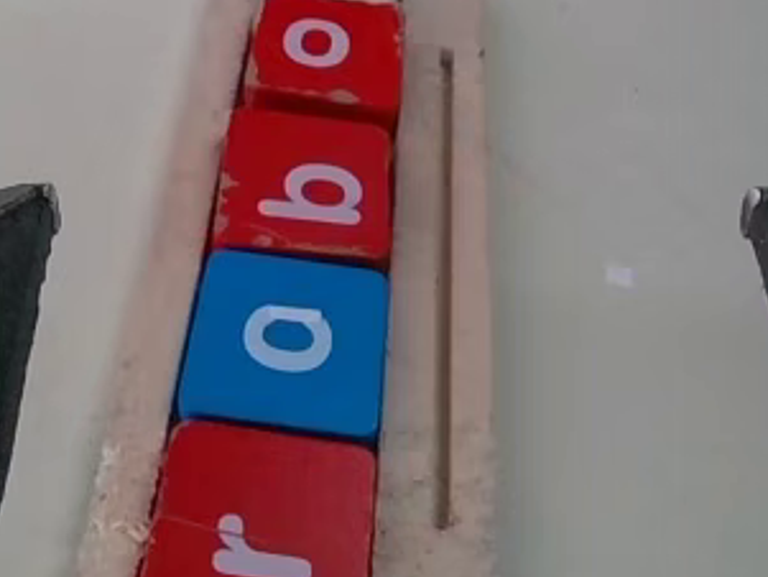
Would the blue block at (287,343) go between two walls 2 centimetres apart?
Nope
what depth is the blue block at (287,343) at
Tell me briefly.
The depth of the blue block at (287,343) is 16.2 centimetres.
